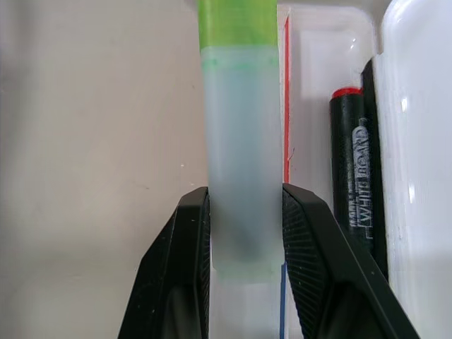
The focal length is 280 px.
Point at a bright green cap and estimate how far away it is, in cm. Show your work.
Position in the image: (229, 22)
Edge pixels: (199, 24), (276, 22)
Size in the image = √((276 − 199)² + (24 − 22)²) = 77 px
Actual size ≈ 2.3 cm
Depth = focal length × actual size / size in the image = 280 × 2.3 / 77 = 8.4 cm
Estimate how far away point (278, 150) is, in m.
0.089
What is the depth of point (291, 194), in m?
0.083
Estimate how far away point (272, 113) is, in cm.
8.7
